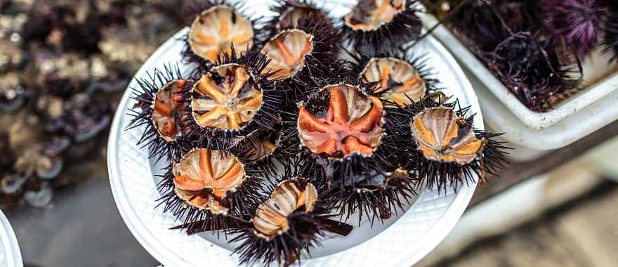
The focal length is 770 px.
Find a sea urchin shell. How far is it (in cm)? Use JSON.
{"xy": [343, 123], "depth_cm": 44.4}
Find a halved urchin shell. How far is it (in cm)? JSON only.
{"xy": [444, 143], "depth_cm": 44.2}
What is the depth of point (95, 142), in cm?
57.7
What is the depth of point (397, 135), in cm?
43.0
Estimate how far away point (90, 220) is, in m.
0.544
